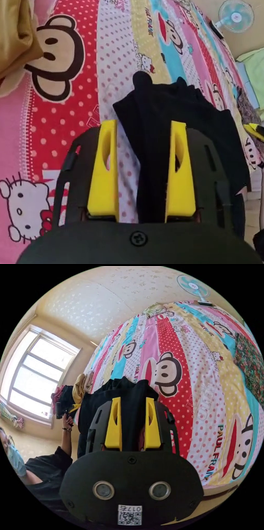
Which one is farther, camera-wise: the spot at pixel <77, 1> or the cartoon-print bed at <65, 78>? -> the spot at pixel <77, 1>
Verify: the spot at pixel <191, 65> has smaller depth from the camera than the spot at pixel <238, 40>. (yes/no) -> yes
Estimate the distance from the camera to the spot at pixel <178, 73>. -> 16 inches
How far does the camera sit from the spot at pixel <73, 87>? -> 8 inches
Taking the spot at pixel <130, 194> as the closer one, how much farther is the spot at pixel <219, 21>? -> 33 inches
